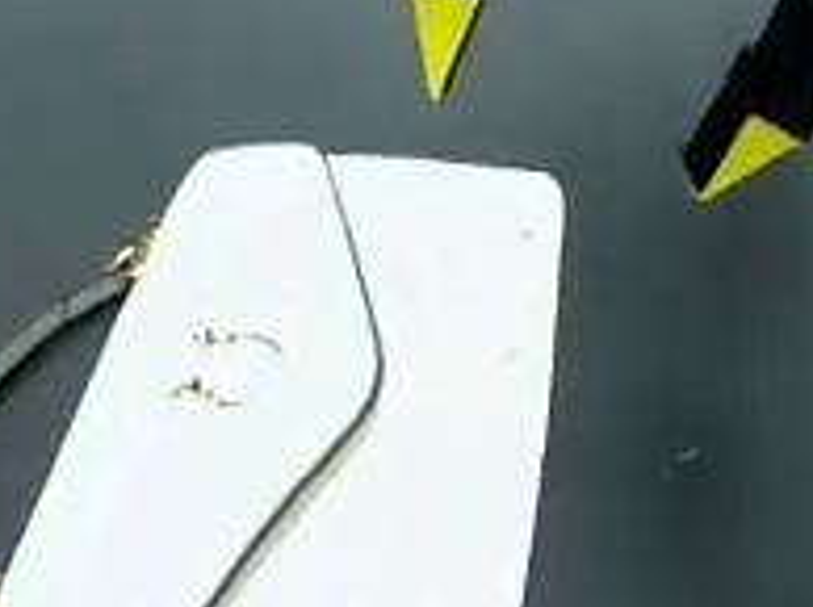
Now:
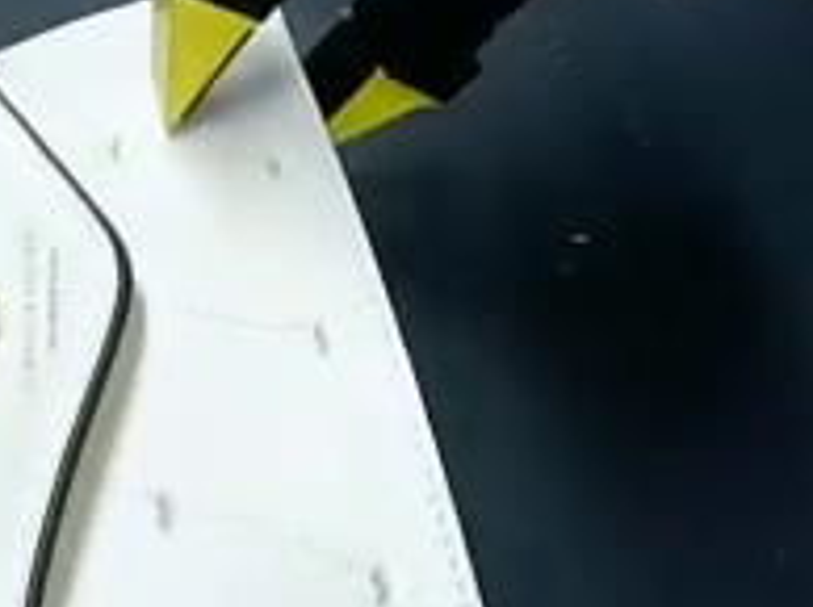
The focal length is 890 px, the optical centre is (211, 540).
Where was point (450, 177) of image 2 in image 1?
[621, 398]
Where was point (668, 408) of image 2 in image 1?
[710, 604]
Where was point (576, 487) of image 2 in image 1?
out of view
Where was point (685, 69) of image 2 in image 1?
out of view
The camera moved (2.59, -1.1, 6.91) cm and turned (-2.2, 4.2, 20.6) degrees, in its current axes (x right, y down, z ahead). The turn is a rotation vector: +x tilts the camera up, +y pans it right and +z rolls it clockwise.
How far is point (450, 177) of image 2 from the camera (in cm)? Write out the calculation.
In image 1: (621, 398)
Lens distortion: too large to triangulate
Depth ≈ 22.6 cm
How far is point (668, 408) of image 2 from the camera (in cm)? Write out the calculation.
In image 1: (710, 604)
Lens distortion: too large to triangulate
Depth ≈ 19.0 cm
